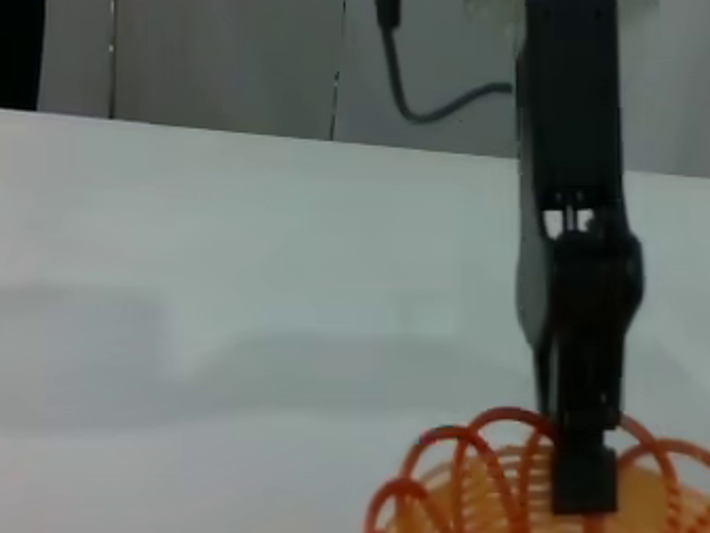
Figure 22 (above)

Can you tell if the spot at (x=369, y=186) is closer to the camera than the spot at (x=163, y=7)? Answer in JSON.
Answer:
{"value": true}
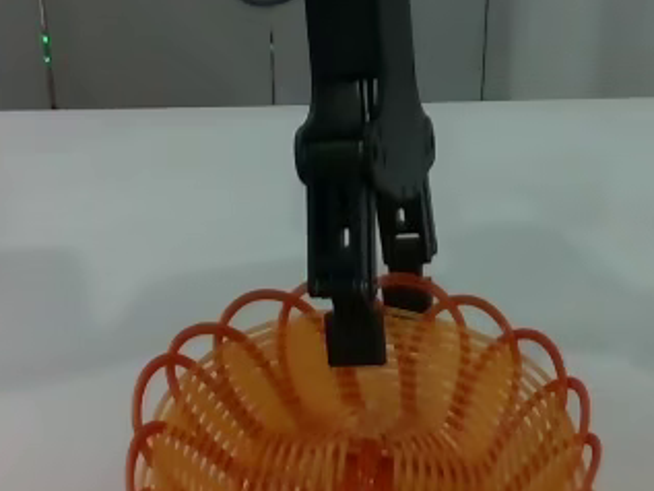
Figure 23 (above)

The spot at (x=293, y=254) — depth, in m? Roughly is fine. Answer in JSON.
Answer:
{"value_m": 0.58}
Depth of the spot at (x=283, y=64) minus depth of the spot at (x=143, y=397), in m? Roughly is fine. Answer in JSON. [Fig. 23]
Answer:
{"value_m": 0.94}
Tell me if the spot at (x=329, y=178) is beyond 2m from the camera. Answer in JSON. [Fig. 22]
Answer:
{"value": false}
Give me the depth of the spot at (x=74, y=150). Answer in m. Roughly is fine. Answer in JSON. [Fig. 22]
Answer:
{"value_m": 0.69}
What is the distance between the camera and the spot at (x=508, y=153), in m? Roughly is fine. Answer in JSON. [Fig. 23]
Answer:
{"value_m": 0.69}
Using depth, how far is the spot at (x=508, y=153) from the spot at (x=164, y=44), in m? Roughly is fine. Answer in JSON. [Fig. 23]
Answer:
{"value_m": 0.79}
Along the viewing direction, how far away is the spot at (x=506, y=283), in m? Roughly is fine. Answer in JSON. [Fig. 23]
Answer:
{"value_m": 0.55}
